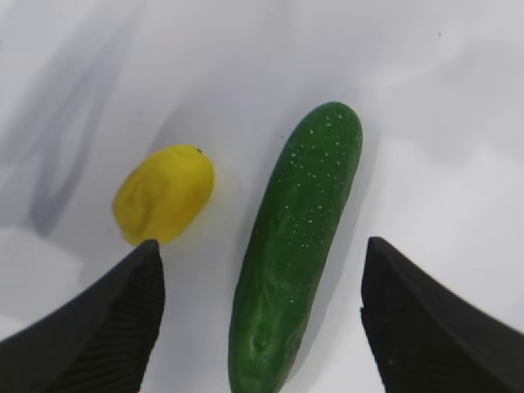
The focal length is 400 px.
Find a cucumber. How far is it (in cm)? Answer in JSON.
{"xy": [308, 188], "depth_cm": 20.3}
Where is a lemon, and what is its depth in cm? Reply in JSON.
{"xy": [168, 190], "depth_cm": 22.6}
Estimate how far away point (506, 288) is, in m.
0.205
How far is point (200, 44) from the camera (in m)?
0.277
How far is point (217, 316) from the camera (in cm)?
23.9
